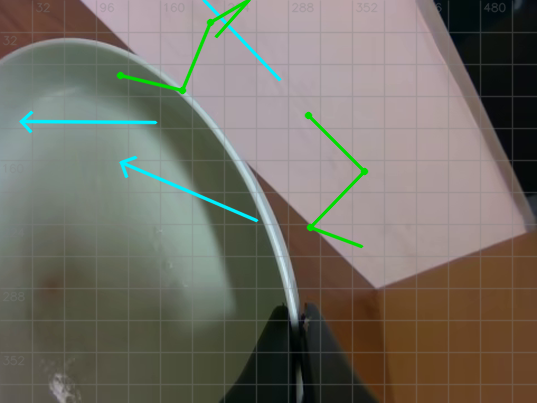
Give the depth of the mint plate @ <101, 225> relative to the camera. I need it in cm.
Roughly 12.4 cm.
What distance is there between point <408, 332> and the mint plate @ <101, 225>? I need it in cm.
Straight line: 73.9 cm.
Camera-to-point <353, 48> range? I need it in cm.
It's 51.3 cm away.
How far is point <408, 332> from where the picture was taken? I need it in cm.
It's 72.6 cm away.
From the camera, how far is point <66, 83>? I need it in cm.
The camera is 11.9 cm from point <66, 83>.
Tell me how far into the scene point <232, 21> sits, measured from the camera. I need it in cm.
Roughly 49.8 cm from the viewpoint.
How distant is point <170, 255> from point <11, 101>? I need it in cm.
I get 7.7 cm.
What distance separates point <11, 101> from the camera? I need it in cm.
Around 12.7 cm.
